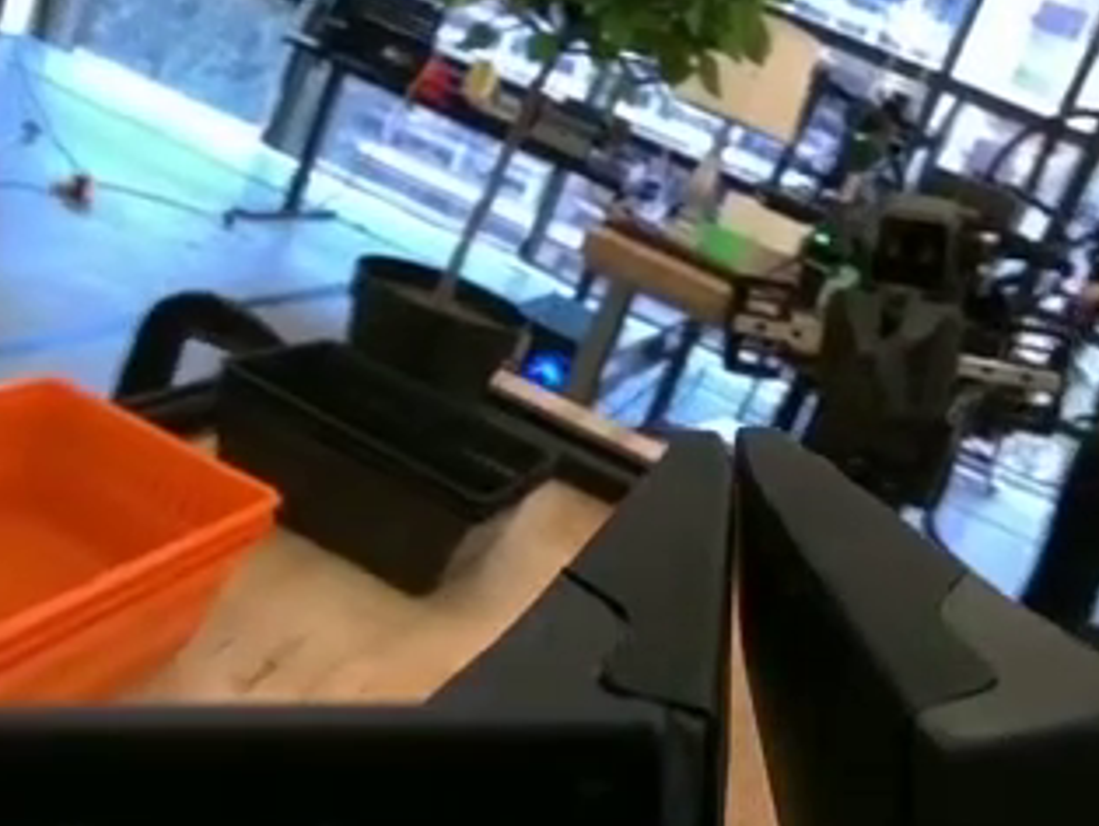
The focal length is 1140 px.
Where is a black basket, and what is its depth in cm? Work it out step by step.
Pixel: (397, 470)
Opposite edges: (226, 382), (500, 530)
Size in the image = sqrt((500 - 226)^2 + (530 - 382)^2) = 311 px
Actual size: about 15.3 cm
Depth = focal length * actual size / size in the image = 1140 * 15.3 / 311 = 56.1 cm
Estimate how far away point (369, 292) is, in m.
0.70
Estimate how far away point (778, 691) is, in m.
0.09
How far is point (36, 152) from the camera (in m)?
4.17
